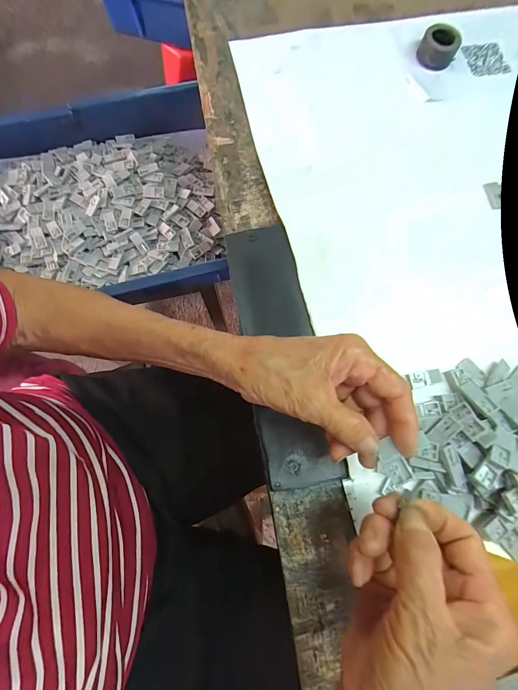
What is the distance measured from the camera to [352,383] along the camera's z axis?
0.199 metres

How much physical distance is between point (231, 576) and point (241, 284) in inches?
17.74

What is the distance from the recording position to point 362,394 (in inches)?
8.23

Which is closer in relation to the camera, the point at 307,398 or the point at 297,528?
the point at 307,398

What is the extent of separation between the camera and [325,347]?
189 mm

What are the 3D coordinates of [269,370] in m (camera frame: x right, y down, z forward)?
(0.006, 0.015, 0.184)

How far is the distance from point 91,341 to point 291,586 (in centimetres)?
23.1

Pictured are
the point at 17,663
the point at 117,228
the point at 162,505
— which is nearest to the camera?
the point at 17,663

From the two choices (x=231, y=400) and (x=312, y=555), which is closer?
(x=312, y=555)

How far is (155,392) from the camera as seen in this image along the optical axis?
1.143ft

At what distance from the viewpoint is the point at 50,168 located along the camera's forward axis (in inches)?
18.67

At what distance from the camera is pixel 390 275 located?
481 mm

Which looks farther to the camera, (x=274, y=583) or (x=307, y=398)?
(x=274, y=583)

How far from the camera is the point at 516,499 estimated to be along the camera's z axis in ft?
0.728

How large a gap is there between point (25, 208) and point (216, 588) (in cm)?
61.5

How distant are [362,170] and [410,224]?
11.9cm

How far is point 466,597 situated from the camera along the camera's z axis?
0.510 feet

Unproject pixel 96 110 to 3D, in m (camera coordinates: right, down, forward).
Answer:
(-0.232, -0.334, 0.460)

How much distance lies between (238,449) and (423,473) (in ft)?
0.643

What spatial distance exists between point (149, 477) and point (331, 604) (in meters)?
0.199

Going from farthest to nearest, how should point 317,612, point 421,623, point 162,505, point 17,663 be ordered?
point 162,505 → point 317,612 → point 17,663 → point 421,623

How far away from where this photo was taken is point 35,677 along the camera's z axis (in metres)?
0.179

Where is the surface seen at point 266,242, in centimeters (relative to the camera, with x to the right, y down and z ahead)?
(0.7, -9.1, 28.6)
